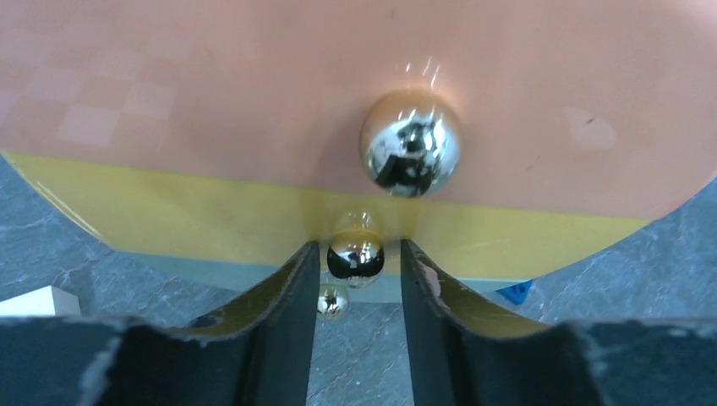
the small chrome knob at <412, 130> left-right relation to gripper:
right
